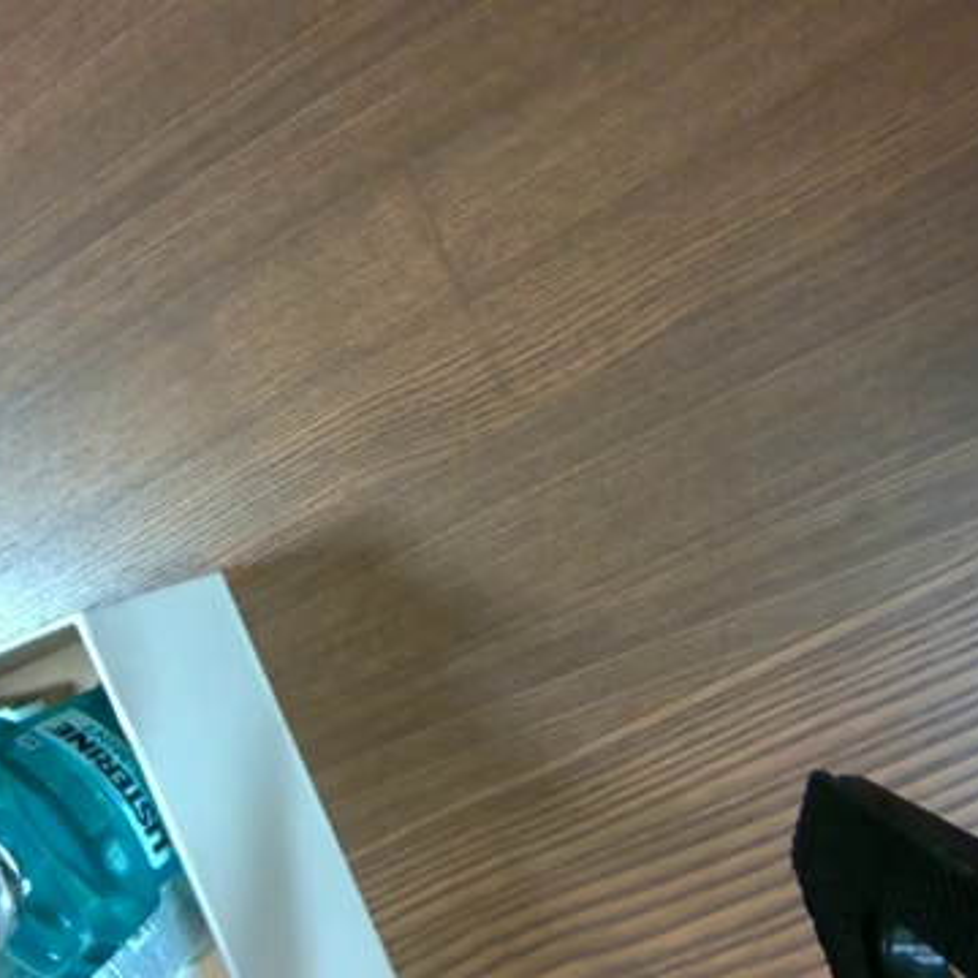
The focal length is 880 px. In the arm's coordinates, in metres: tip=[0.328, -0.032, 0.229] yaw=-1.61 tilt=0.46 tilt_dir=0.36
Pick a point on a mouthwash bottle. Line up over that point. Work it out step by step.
Mouthwash bottle: pixel (69, 884)
Where the gripper would land: (520, 573)
Offset right in the picture ≈ -0.111 m
Offset up in the picture ≈ -0.072 m
Picture right, in the arm's axes = (cos(yaw), sin(yaw)) = (cos(-1.61), sin(-1.61)) = (-0.039, -0.999)
Picture up, in the arm's axes = (-sin(yaw), cos(yaw)) = (0.999, -0.039)
Move = offset right × picture right + offset up × picture up = -0.111 × (-0.039, -0.999) + (-0.072) × (0.999, -0.039) = (-0.068, 0.114) m
New position = tip + move = (0.328, -0.032) + (-0.068, 0.114) = (0.260, 0.082) m
Length of the move = √((-0.068)² + 0.114²) = 0.133 m
Lined up before moving (within 0.02 m)? 0.133 ≥ 0.02, so no
